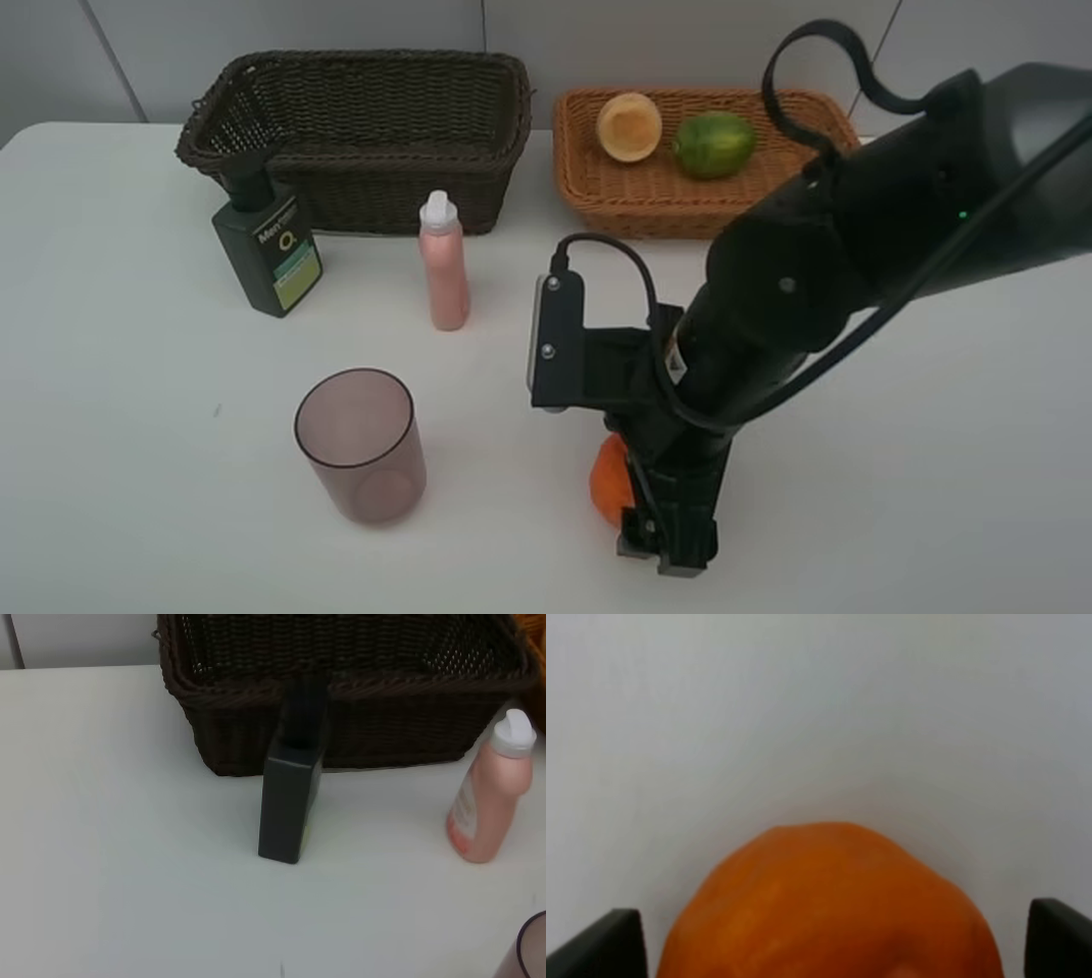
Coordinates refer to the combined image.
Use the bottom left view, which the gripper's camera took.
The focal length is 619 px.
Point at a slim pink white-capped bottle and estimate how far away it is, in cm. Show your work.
Pixel: (484, 808)
Opposite edges: (468, 773), (519, 797)
Apparent span = √((519 - 468)² + (797 - 773)²) = 56 px
Actual span ≈ 4.2 cm
Distance = focal length × actual span / apparent span = 619 × 4.2 / 56 = 46.4 cm
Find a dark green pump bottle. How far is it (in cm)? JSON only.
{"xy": [290, 808], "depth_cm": 43.6}
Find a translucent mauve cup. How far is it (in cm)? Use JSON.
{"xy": [530, 961], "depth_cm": 34.4}
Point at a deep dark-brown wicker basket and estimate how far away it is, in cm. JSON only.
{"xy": [383, 727], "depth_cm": 51.1}
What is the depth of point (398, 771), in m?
0.556
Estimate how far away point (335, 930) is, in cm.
44.6
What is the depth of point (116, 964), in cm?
42.6
